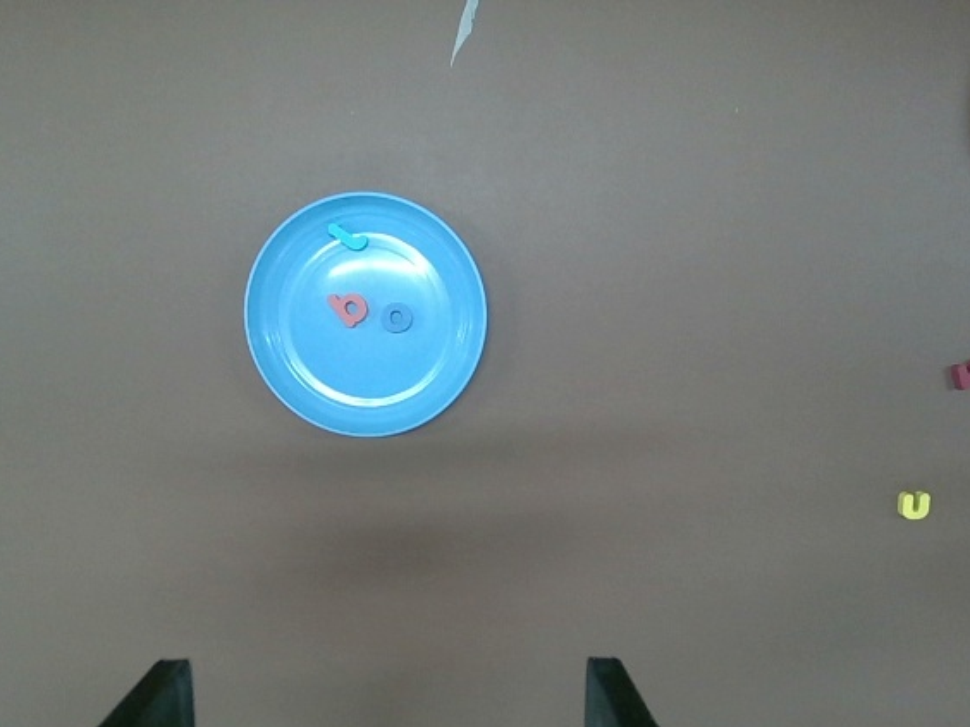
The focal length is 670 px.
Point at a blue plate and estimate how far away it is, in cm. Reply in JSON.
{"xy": [365, 296], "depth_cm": 55.8}
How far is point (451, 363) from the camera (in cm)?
56.1
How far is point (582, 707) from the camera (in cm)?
63.0
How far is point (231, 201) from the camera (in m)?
0.548
